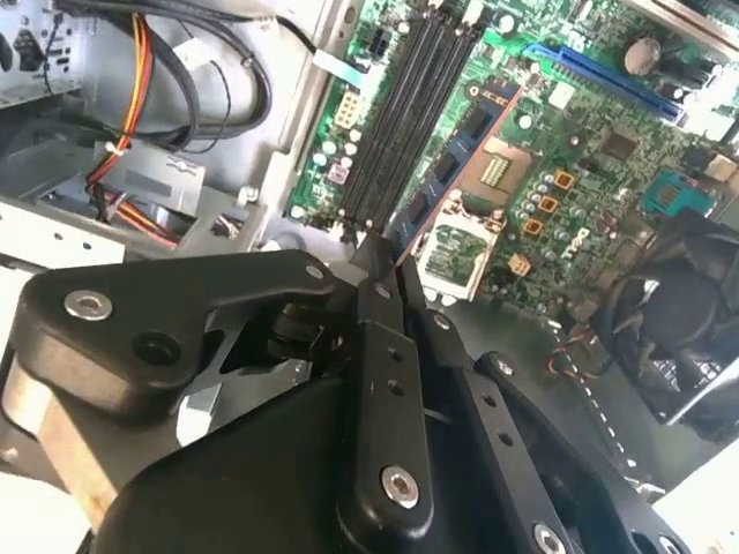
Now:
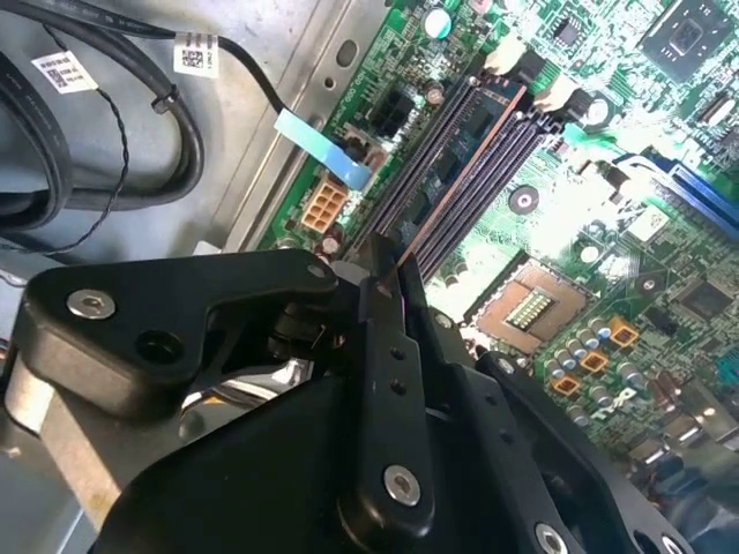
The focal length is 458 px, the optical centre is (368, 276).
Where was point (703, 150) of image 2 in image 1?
[584, 37]
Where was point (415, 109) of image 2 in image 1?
[394, 40]
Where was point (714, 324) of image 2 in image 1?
[631, 166]
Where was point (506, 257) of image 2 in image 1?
[470, 132]
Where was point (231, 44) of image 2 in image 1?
[284, 20]
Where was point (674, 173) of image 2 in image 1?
[563, 53]
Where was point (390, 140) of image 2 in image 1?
[382, 62]
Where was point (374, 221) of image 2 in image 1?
[380, 116]
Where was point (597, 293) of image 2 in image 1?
[540, 152]
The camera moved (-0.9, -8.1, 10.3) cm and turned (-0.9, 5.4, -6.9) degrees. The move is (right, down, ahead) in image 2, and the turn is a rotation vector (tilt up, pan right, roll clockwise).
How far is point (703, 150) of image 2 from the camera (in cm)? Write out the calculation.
Match in image 1: (584, 37)
Lens distortion: small
Without the rotation = (584, 37) rotated by (0.9, -5.4, 6.9) degrees = (561, 62)
Shift in x = 561 - 703 = -142 px
Pixels from centre = 561 - 368 = 193 px
Depth = (focal length × move right - pixels from centre × move ahead) / shift = (458 × (-0.9) - 193 × 10.3) / (-142) = (-412.2 - 1987.9) / (-142) = -2400.1 / (-142) = 16.9 cm
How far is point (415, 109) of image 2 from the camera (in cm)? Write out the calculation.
Match in image 1: (394, 40)
Lens distortion: small
Without the rotation = (394, 40) rotated by (0.9, -5.4, 6.9) degrees = (380, 34)
Shift in y = 34 - 109 = -75 px
Pixels from centre = 34 - 276 = -242 px
Depth = (focal length × move down - pixels from centre × move ahead) / shift = (458 × (-8.1) - (-242) × 10.3) / (-75) = (-3709.8 - (-2492.6)) / (-75) = -1217.2 / (-75) = 16.2 cm
